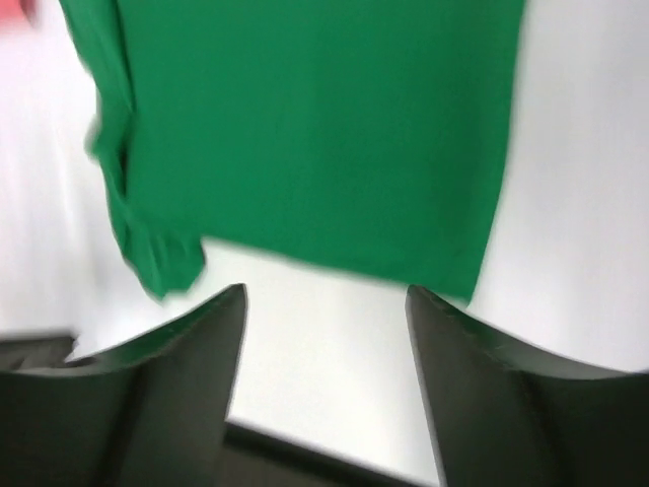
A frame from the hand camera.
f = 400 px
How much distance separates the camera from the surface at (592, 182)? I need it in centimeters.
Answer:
27.8
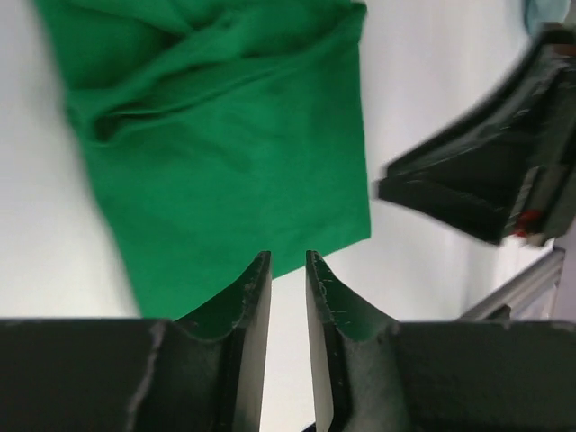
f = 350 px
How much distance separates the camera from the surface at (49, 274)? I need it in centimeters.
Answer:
20.9
